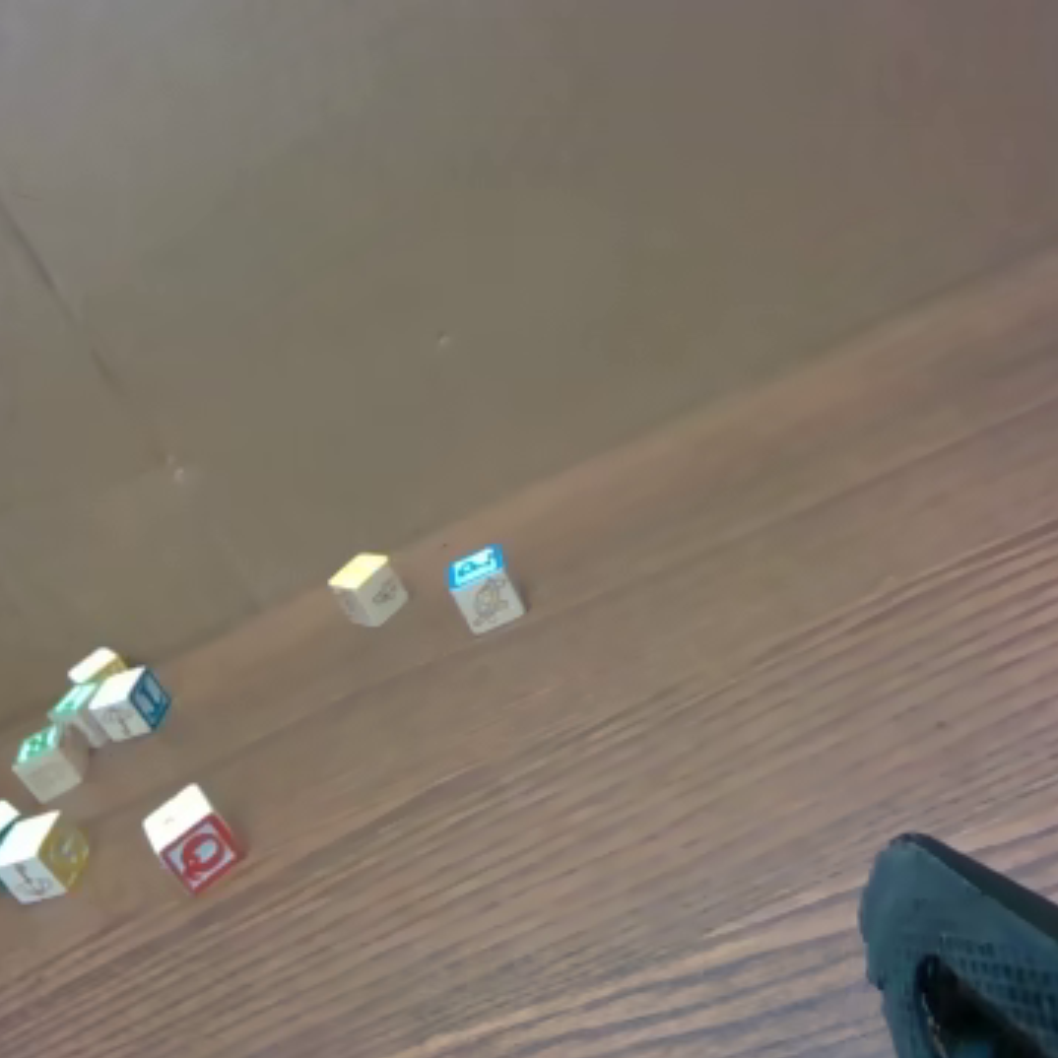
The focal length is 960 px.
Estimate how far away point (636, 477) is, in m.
0.57
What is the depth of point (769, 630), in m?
0.40
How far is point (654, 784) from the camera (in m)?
0.35
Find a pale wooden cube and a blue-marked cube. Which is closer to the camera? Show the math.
Pale wooden cube: at (42, 855), depth ≈ 46.7 cm
Blue-marked cube: at (134, 698), depth ≈ 57.5 cm
Comparison: 46.7 < 57.5
Closer: pale wooden cube
